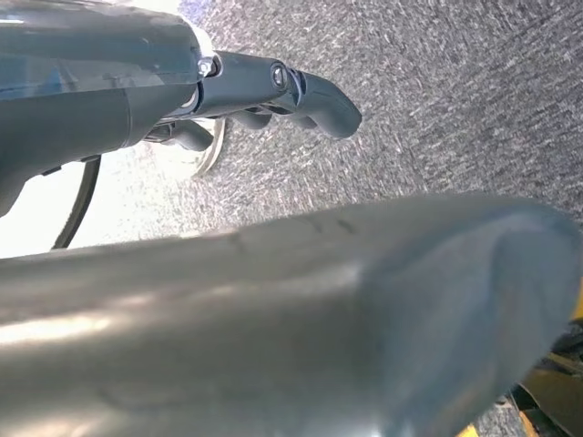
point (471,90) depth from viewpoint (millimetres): 610
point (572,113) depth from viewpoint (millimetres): 531
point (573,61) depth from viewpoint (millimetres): 530
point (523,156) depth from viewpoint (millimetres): 568
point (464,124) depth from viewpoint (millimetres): 619
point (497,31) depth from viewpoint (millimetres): 585
